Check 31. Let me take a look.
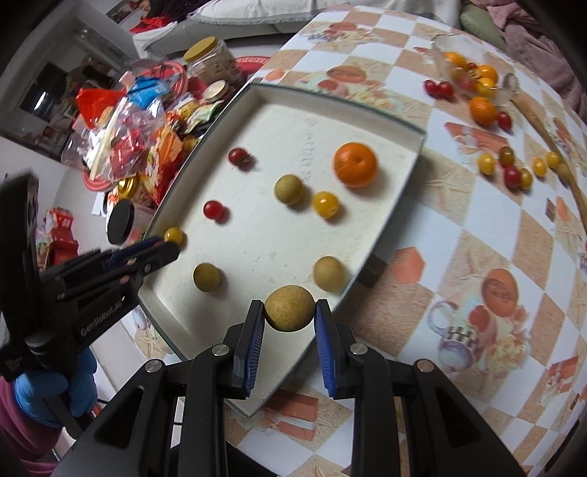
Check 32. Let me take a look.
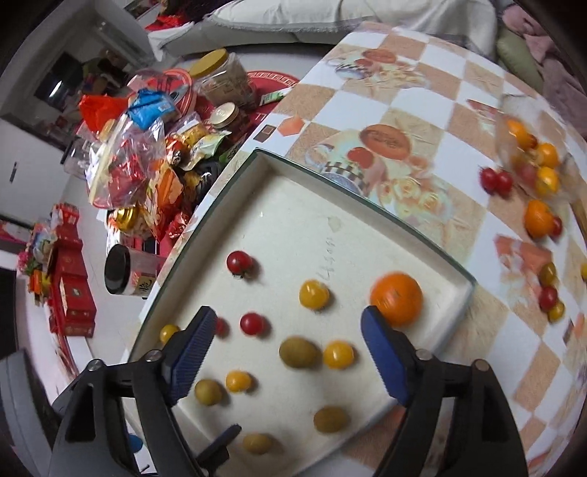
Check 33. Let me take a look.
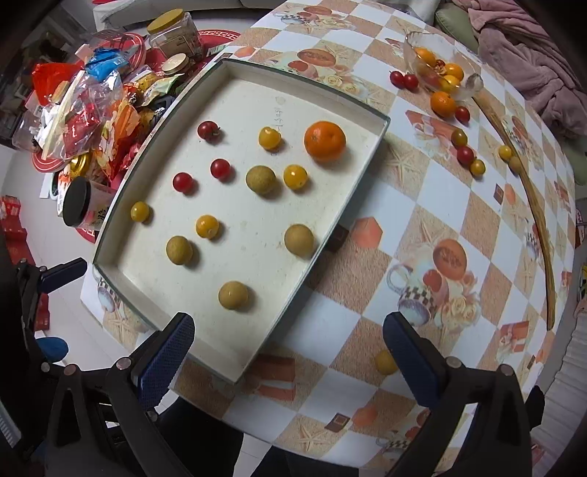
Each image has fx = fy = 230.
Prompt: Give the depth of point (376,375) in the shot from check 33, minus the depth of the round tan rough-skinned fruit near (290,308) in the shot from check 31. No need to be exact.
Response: 0.09 m

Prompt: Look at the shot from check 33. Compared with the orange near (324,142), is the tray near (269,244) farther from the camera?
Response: yep

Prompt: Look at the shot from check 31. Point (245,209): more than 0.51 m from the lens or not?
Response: nope

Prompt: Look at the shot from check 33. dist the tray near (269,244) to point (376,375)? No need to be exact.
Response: 0.18 m

